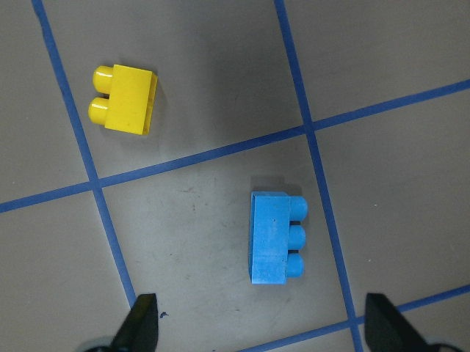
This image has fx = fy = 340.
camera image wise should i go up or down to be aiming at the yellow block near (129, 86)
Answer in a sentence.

In the camera picture, the jaws need to travel toward the yellow block near (129, 86) by going up.

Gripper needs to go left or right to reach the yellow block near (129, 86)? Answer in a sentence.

In this image, the yellow block near (129, 86) sits on the gripper's left.

